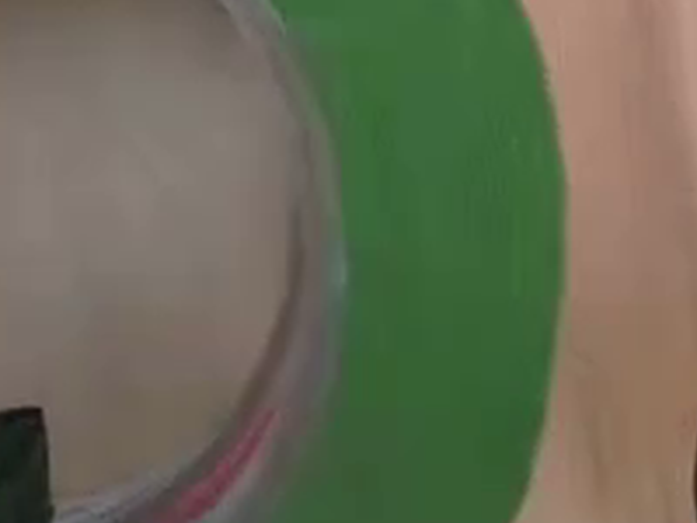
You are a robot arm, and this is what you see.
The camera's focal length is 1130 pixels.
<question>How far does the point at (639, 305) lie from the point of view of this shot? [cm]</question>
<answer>14.7</answer>
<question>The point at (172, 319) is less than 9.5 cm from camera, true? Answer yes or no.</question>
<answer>no</answer>
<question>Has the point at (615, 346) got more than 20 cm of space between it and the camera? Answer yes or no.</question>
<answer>no</answer>
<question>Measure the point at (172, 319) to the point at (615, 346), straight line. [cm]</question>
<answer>5.7</answer>
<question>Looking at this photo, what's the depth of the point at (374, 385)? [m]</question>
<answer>0.098</answer>
